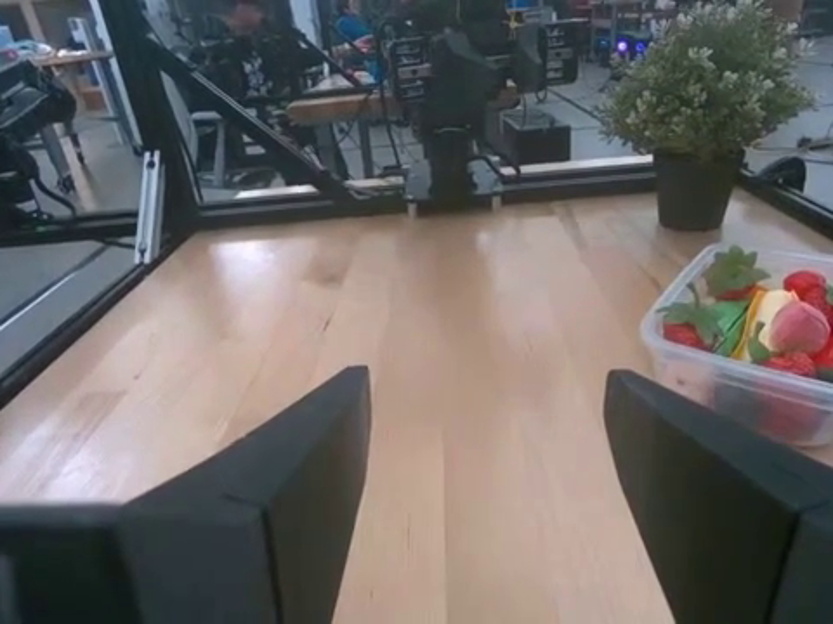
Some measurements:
(1) Identify whether the red strawberry @ 806,279 is left or right of the gripper in the image.
Solution: Right
(2) Suppose you drive the end effector forward by 14 centimetres. Would you still come up short of the red strawberry @ 806,279? True or false?
Solution: True
